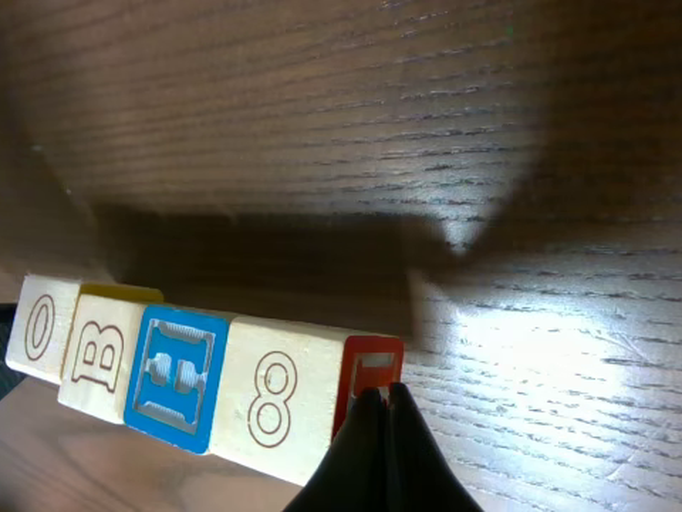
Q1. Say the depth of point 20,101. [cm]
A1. 15.9 cm

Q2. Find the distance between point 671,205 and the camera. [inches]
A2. 3.1 in

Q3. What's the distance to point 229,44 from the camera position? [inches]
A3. 4.4 in

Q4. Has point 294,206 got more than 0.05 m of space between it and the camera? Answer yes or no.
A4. Yes

